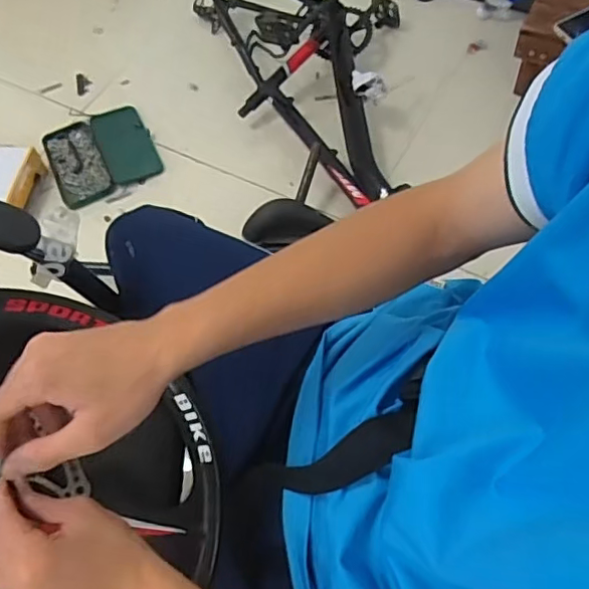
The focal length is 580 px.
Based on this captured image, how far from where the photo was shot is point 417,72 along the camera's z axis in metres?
1.44

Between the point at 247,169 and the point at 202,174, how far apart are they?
0.11 meters

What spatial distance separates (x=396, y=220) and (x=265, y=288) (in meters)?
0.10

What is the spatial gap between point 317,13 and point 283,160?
345 millimetres

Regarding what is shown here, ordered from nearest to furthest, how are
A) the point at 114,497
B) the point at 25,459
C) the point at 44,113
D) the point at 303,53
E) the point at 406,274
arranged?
the point at 25,459 < the point at 406,274 < the point at 114,497 < the point at 303,53 < the point at 44,113

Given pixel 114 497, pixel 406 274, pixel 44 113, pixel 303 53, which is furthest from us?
pixel 44 113

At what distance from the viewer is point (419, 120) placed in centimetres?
138.3

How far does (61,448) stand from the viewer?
1.165ft

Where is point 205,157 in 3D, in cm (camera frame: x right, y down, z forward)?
(-21.3, -32.8, 138.4)

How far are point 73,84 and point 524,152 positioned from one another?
1467 mm

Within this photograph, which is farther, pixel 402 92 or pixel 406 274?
pixel 402 92

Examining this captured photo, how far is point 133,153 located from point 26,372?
1119 mm

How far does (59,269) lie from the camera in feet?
1.91

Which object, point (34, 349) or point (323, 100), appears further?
point (323, 100)

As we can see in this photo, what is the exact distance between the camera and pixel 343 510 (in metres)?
0.39

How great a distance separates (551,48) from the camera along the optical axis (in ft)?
4.06

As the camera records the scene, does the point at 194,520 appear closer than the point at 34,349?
No

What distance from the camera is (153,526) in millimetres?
540

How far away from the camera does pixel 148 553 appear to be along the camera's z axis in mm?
404

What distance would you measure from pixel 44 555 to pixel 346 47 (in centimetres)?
125.4

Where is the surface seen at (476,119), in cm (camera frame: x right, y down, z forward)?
(43.6, -41.9, 138.4)

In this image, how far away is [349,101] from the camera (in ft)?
4.70

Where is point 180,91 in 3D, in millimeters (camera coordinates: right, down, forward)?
(-293, -521, 1490)
